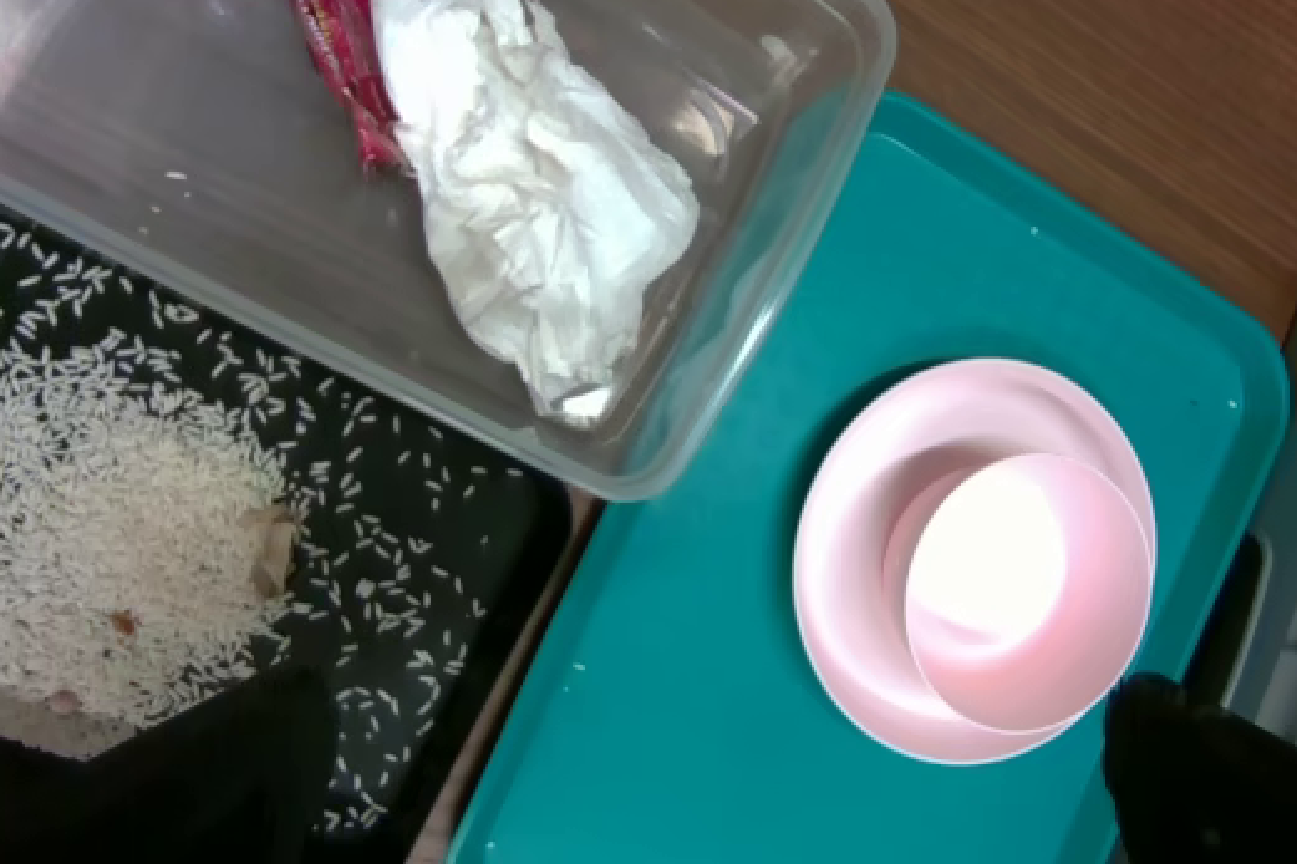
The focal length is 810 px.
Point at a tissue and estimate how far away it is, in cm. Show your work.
Location: (558, 200)
Endpoints: (374, 16), (638, 324)
Apparent size = √((638 − 374)² + (324 − 16)²) = 406 px
Actual size ≈ 14.0 cm
Distance = focal length × actual size ÷ apparent size = 810 × 14.0 ÷ 406 = 27.9 cm
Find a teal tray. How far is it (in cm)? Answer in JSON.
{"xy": [680, 753], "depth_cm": 35.9}
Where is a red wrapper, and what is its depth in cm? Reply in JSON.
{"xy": [354, 88], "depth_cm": 27.8}
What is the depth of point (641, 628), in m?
0.352
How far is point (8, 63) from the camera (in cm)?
28.4
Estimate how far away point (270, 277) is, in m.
0.307
